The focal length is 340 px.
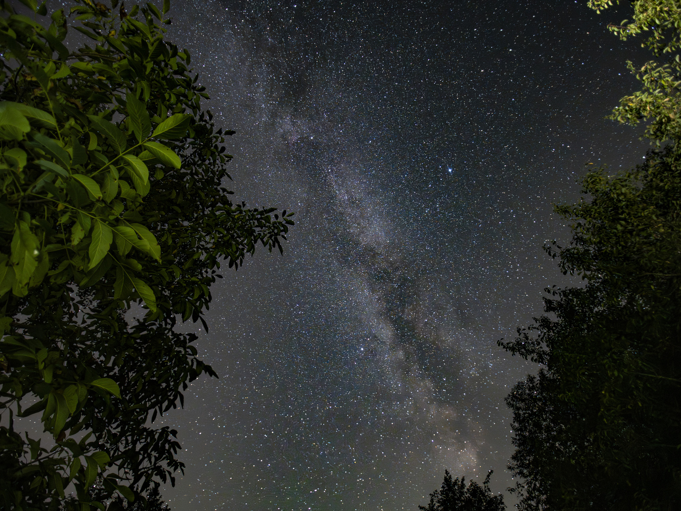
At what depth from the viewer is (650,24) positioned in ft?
13.1

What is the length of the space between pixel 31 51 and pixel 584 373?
729cm

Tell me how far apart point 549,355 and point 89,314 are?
30.9 feet

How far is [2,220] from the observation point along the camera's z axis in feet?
2.00

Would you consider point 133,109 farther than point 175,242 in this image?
No

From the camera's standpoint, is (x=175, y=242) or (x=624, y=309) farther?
(x=624, y=309)

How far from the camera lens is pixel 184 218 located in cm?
238

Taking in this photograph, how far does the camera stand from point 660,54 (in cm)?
413

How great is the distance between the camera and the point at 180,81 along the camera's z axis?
1.75m

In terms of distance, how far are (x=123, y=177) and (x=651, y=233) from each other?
250 inches

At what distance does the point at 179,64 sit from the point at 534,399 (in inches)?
422

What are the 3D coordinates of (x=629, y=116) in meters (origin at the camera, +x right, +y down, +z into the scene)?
(3.89, -1.88, 4.66)

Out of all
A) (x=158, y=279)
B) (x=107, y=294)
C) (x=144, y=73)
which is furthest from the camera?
(x=158, y=279)

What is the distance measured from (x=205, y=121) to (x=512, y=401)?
1055cm

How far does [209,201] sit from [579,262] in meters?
6.72

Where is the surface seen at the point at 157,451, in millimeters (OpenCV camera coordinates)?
(-1076, 1144, 1947)

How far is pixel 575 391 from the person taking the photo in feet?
18.9

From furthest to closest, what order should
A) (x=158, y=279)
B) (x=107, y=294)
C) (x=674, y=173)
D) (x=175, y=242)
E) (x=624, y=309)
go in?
(x=624, y=309) > (x=674, y=173) > (x=175, y=242) > (x=158, y=279) > (x=107, y=294)

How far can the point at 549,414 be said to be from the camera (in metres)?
8.65

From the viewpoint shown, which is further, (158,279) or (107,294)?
(158,279)

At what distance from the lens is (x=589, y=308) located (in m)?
6.87

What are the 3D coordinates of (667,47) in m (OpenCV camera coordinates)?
(3.67, -2.34, 3.88)

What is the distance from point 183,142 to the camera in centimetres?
218
